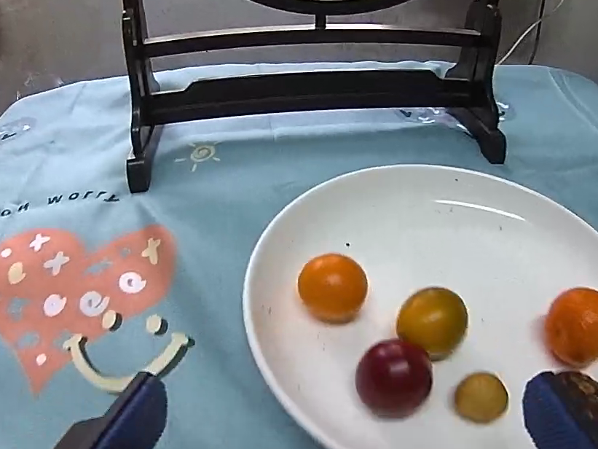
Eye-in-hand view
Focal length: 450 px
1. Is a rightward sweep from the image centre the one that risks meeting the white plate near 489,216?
yes
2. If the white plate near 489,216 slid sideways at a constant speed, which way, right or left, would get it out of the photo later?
left
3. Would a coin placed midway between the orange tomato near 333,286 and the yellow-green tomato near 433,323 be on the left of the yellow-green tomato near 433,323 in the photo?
yes
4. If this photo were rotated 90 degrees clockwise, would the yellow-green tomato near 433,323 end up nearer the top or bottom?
bottom
